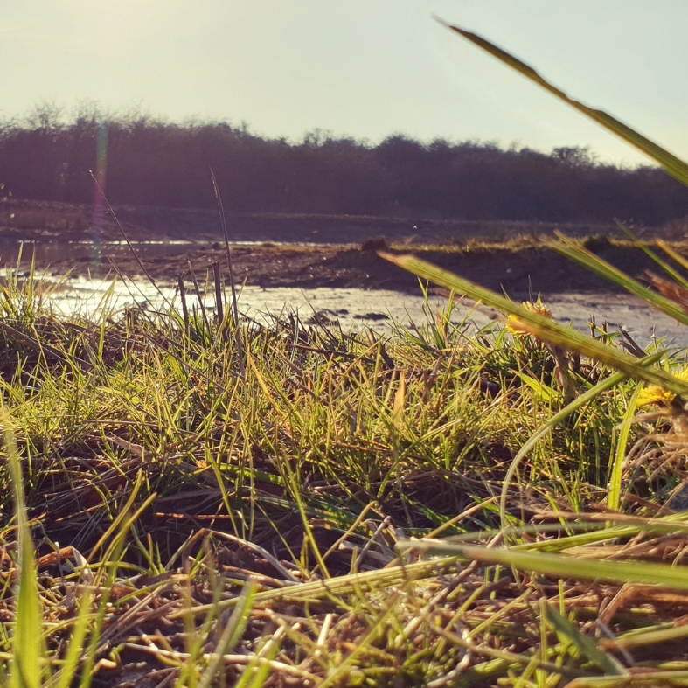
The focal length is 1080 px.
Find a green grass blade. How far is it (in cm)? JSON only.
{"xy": [621, 454], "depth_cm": 58.3}
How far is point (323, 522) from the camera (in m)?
0.648
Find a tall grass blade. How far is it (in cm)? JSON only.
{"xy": [582, 642], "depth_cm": 47.3}
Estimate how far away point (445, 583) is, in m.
0.551
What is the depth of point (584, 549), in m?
0.551
